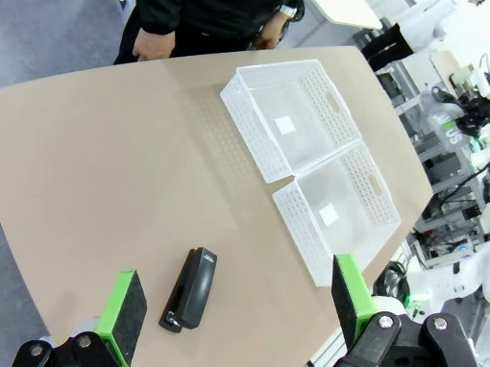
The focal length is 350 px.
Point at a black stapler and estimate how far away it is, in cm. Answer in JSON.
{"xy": [187, 299], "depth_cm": 41.3}
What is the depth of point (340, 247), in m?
0.670
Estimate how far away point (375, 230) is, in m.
0.734
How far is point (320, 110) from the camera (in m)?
0.783
